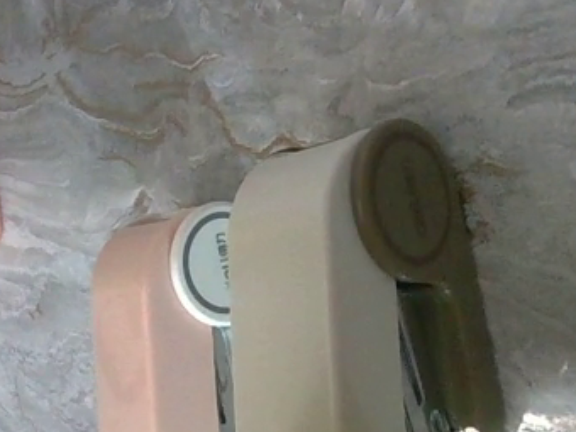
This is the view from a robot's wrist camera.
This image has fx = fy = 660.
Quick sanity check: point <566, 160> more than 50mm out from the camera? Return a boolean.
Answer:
true
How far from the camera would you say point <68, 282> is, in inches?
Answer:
8.7in
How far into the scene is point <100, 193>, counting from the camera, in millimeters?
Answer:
195mm
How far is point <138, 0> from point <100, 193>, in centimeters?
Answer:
5.8cm
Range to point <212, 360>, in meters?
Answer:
0.136m
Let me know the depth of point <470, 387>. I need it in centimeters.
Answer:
10.9cm
